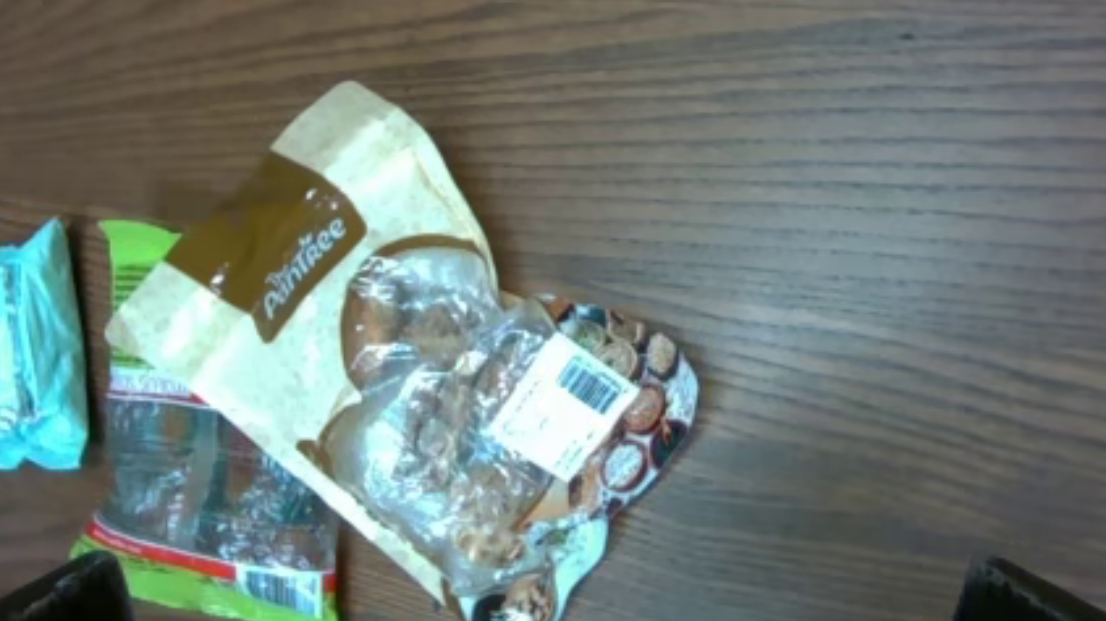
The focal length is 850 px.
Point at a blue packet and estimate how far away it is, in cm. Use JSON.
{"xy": [11, 347], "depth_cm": 41.7}
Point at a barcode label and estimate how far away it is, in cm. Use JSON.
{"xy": [554, 423], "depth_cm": 33.4}
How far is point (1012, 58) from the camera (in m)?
0.318
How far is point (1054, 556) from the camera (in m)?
0.302
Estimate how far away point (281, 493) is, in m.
0.372
